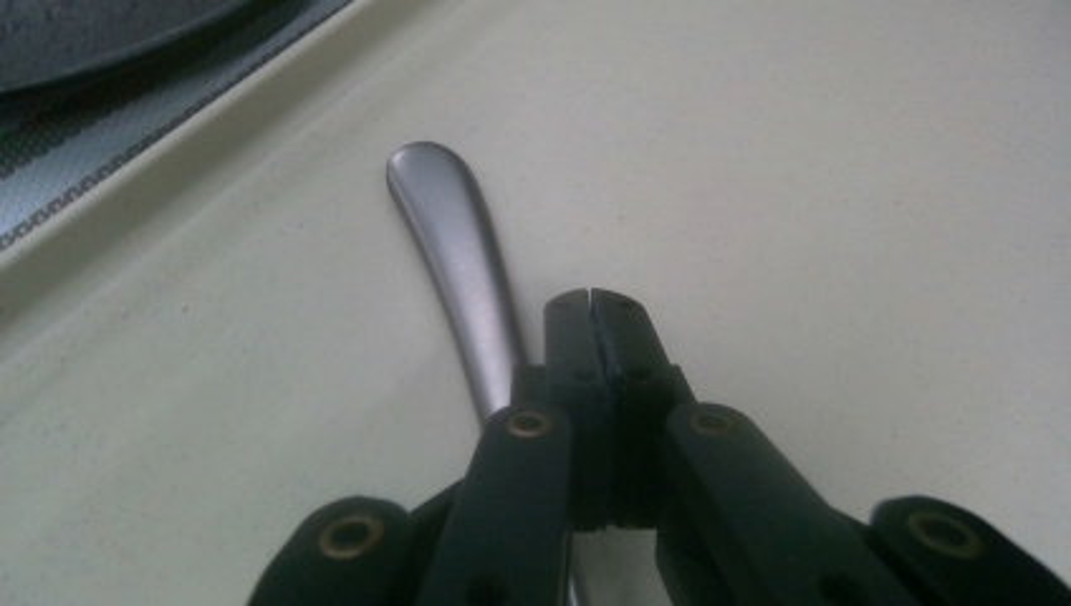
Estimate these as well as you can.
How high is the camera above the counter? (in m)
It's 0.110 metres up.
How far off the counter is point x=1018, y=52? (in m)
Its height is 0.000 metres.
